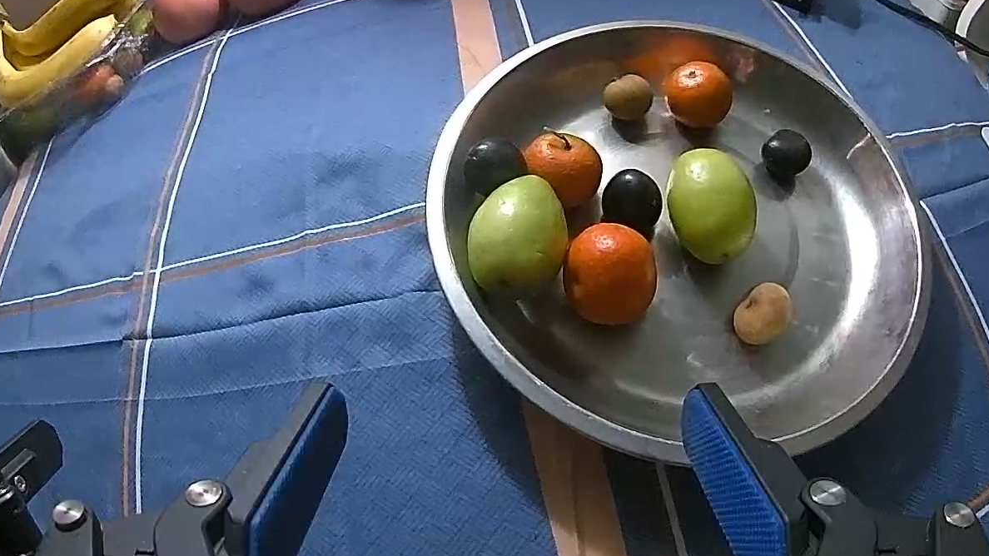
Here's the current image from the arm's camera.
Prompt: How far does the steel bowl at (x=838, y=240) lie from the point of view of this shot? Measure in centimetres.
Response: 21.9cm

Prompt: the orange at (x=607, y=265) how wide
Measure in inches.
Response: 1.4in

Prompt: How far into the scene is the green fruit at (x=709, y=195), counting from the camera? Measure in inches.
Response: 7.8in

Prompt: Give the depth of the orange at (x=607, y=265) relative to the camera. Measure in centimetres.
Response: 18.7cm

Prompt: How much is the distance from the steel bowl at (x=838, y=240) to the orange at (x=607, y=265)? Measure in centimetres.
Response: 13.4cm

